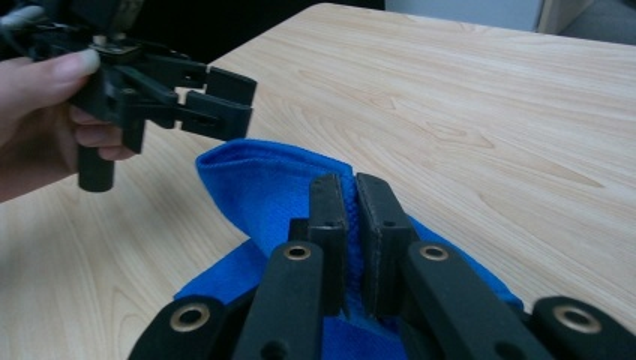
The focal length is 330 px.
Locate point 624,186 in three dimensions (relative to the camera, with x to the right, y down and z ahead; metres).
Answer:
(0.199, 0.005, 0.210)

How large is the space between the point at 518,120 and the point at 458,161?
0.223 feet

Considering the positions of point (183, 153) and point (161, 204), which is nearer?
point (161, 204)

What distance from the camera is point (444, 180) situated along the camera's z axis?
0.25 m

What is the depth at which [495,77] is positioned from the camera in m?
0.32

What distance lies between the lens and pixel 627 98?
0.26 m

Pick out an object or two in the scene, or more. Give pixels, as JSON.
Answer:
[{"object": "cloth", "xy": [263, 183]}]

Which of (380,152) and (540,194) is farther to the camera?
(380,152)

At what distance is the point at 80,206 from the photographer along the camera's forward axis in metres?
0.33

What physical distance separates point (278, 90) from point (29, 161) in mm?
247

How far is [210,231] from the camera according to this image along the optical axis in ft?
0.87

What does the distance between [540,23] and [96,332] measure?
1.60 metres

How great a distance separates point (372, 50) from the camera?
412 mm

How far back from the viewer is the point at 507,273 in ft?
0.62

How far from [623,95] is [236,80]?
316 millimetres

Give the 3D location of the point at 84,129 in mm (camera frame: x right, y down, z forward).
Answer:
(-153, -33, 213)

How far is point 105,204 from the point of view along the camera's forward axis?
0.32m

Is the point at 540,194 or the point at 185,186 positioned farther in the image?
the point at 185,186
